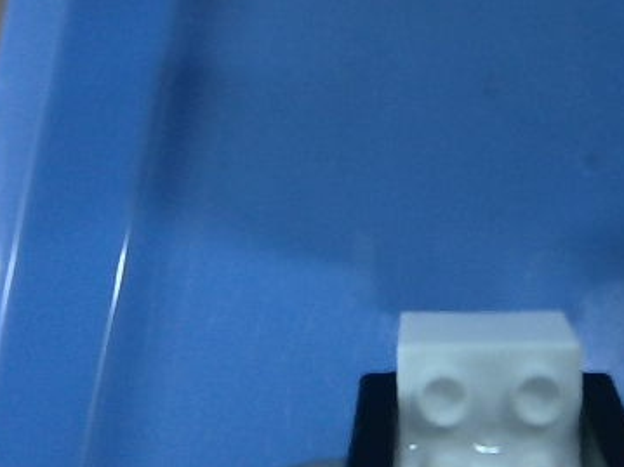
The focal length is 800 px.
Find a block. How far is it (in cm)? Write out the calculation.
Location: (489, 379)
Opposite edges: (398, 417), (579, 417)
Apparent span = 579 - 398 = 181 px
True span: about 3.2 cm
Distance = focal length * true span / apparent span = 800 * 3.2 / 181 = 14.1 cm
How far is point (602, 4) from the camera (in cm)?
18.5
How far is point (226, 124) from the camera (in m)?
0.192
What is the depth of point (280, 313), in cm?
19.5
